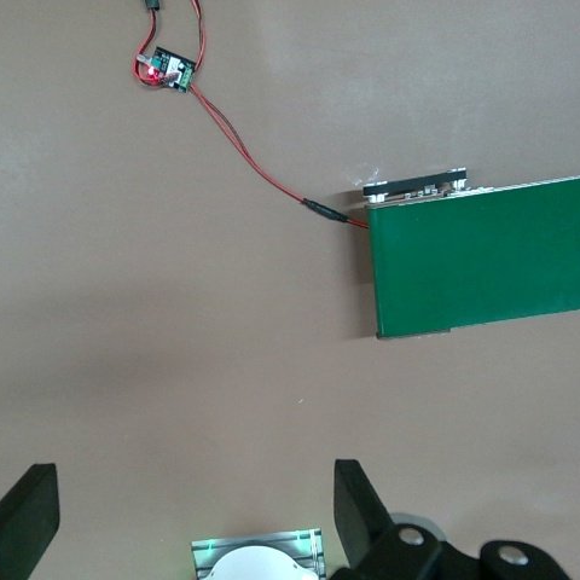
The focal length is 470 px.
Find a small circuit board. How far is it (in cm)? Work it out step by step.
Location: (167, 63)
Endpoints: (152, 61), (191, 79)
Size in the image = sqrt((191 - 152)^2 + (79 - 61)^2) = 43 px
Real size: about 4.9 cm
Distance from the camera = focal length * real size / size in the image = 470 * 4.9 / 43 = 53.6 cm
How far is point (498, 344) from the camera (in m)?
0.611
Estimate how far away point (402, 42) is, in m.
0.527
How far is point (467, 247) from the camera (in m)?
0.511
